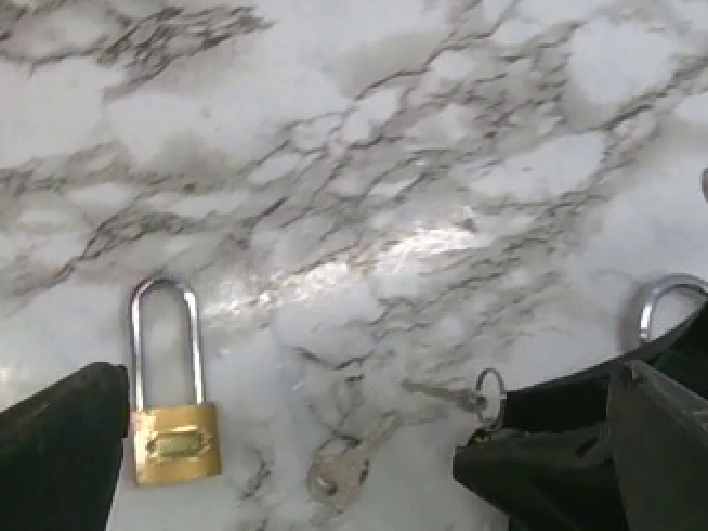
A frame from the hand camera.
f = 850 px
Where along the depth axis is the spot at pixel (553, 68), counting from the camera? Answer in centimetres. 39.1 cm.
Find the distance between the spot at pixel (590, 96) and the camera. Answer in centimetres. 39.5 cm.
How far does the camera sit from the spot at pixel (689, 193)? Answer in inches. 15.9 in.
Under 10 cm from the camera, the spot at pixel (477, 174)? No.
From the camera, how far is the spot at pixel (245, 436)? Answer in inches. 12.4 in.
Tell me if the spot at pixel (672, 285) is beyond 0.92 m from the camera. No.
